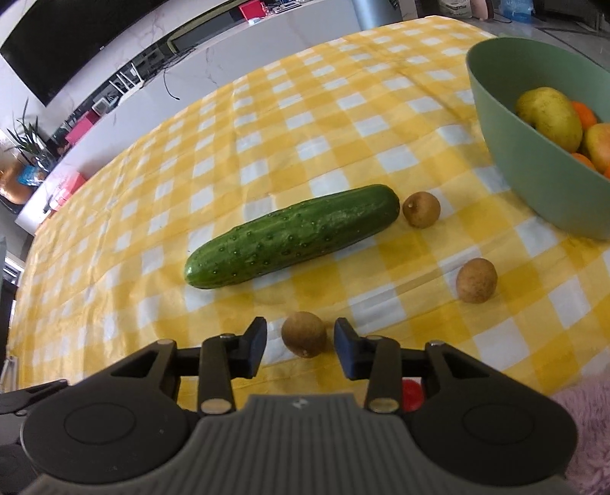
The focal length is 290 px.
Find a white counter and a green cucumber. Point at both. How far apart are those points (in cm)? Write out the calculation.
White counter: at (214, 57), depth ~ 121.8 cm
Green cucumber: at (294, 236), depth ~ 17.4 cm
Offset in the image plane ~ 116.1 cm
Depth offset = 121.8 - 17.4 = 104.4 cm
Distance = sqrt(offset in the image plane**2 + depth offset**2) = sqrt(116.1**2 + 104.4**2) = 156.1 cm
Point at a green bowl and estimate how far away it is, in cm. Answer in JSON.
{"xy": [534, 168], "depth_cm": 11.2}
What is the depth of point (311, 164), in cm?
24.7
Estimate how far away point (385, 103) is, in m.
0.26
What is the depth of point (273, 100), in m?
0.34
